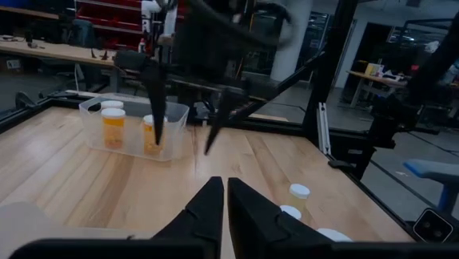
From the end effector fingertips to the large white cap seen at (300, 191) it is 28.1 centimetres.
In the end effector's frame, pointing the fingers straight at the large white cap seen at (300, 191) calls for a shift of 12.1 centimetres right and 12.4 centimetres down.
